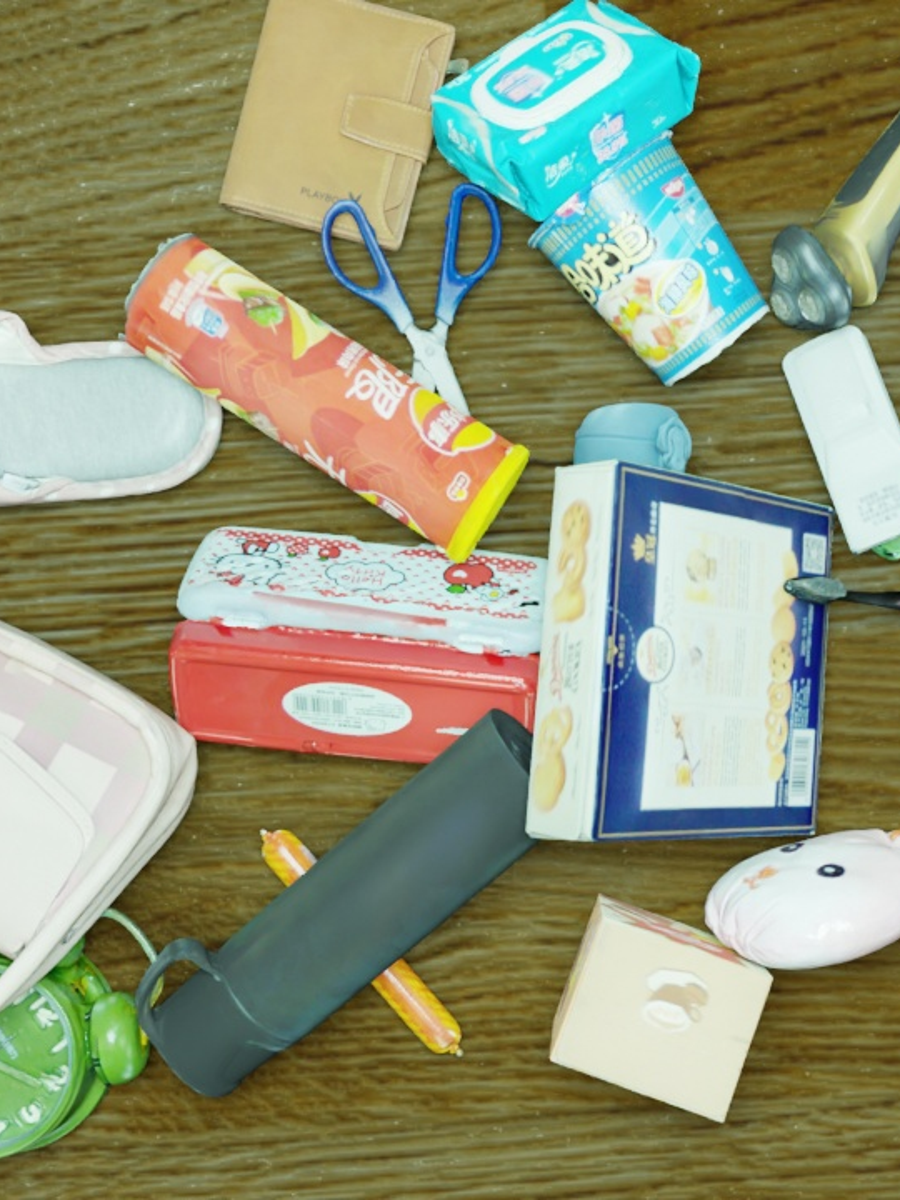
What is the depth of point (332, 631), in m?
0.787
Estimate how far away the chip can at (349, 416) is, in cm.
81.2
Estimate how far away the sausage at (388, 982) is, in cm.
83.4
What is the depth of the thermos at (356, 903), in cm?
77.7
